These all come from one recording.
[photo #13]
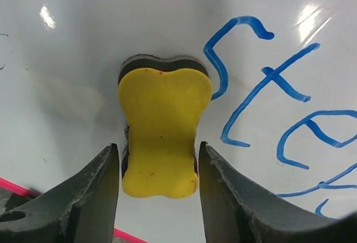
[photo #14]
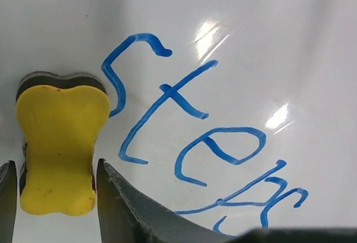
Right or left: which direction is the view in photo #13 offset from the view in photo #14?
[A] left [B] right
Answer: A
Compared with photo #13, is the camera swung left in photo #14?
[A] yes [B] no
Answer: B
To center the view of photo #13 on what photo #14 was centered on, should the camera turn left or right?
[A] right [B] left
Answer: A
